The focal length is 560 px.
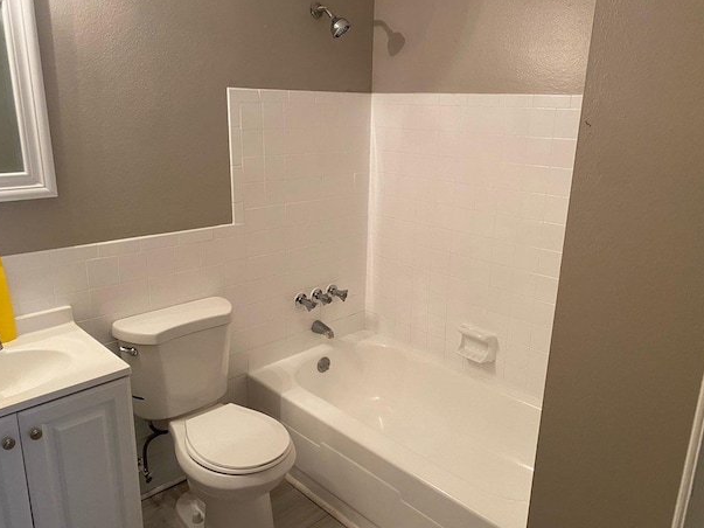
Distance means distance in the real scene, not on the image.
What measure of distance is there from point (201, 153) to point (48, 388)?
1049 mm

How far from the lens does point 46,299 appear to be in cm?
190

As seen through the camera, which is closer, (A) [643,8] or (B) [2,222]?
(A) [643,8]

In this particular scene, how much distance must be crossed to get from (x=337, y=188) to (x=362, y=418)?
1.14 m

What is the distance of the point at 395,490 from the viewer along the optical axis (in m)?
1.99

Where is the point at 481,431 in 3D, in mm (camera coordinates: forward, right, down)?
(2523, 589, 761)

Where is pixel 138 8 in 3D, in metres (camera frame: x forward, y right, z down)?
(1.92, -0.73, -0.87)

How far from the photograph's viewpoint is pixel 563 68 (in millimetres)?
2048

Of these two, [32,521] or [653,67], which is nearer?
[653,67]

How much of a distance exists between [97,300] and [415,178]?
1.47 meters

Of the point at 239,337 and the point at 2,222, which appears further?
the point at 239,337

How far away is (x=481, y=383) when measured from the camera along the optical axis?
2.54m

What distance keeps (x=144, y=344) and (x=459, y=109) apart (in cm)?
159

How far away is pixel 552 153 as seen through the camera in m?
2.13

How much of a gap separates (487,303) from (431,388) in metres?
0.54

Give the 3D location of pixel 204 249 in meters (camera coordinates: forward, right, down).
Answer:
(2.27, -0.60, -0.06)

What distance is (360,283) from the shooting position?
2.96 m

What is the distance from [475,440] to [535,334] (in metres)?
0.58

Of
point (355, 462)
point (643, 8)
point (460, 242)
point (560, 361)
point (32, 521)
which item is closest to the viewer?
point (643, 8)

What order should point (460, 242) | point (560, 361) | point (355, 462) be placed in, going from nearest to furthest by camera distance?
point (560, 361) < point (355, 462) < point (460, 242)

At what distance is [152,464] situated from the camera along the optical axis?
7.67 ft

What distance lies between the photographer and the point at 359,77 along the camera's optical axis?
267 cm

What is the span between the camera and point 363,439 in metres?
2.09
